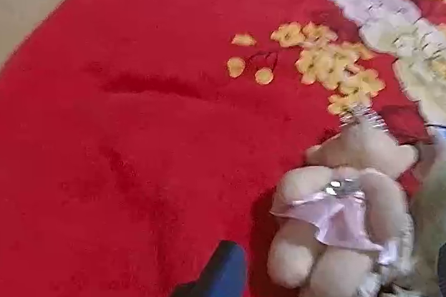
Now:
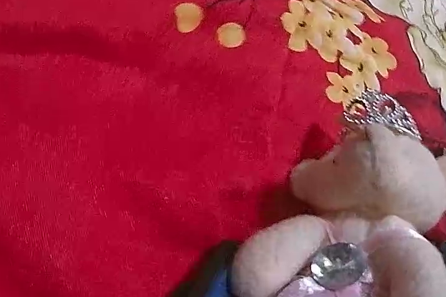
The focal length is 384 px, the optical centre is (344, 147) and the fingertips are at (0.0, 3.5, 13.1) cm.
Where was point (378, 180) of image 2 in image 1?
[362, 151]
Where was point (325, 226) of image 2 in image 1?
[330, 171]
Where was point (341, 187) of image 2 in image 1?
[339, 153]
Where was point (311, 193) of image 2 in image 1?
[320, 158]
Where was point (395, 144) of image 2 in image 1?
[373, 133]
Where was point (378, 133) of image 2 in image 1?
[361, 126]
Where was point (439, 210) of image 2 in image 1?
[403, 168]
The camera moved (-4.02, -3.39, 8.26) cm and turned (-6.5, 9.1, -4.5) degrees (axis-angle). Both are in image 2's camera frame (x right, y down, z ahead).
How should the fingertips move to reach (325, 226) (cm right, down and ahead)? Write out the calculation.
Match in image 1: (330, 171)
Lens distortion: small
Corrected for the turn = (330, 171) rotated by (6.5, -9.1, 4.5) degrees = (268, 124)
Disparity in y = 124 - 226 = -102 px
Pixels from centre = 124 - 147 = -23 px
Depth = (focal length × move down - pixels from centre × move ahead) / disparity = (384 × (-3.39) - (-23) × 8.26) / (-102) = (-1301.76 - (-189.98)) / (-102) = -1111.78 / (-102) = 10.9 cm
Right of the camera = (x - centre x) × depth / focal length = (325 - 344) × 10.9 / 384 = -0.5 cm
Down from the camera = (y - centre y) × depth / focal length = (226 - 147) × 10.9 / 384 = 2.2 cm
Offset = (right, down, depth) - fingertips = (-0.5, 2.2, 10.9) - (0.0, 3.5, 13.1) = (-0.5, -1.3, -2.2) cm
Would closing now pinch that exact spot? maybe
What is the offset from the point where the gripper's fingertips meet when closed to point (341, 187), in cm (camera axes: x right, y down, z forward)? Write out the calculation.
Match in image 1: (339, 153)
Lens distortion: small
Corrected for the turn = (339, 153) rotated by (6.5, -9.1, 4.5) degrees = (278, 106)
Disparity in y = 106 - 187 = -81 px
Pixels from centre = 106 - 147 = -41 px
Depth = (focal length × move down - pixels from centre × move ahead) / disparity = (384 × (-3.39) - (-41) × 8.26) / (-81) = (-1301.76 - (-338.66)) / (-81) = -963.1 / (-81) = 11.9 cm
Right of the camera = (x - centre x) × depth / focal length = (341 - 344) × 11.9 / 384 = -0.1 cm
Down from the camera = (y - centre y) × depth / focal length = (187 - 147) × 11.9 / 384 = 1.2 cm
Offset = (right, down, depth) - fingertips = (-0.1, 1.2, 11.9) - (0.0, 3.5, 13.1) = (-0.1, -2.3, -1.2) cm
Would closing now pinch that exact spot? no
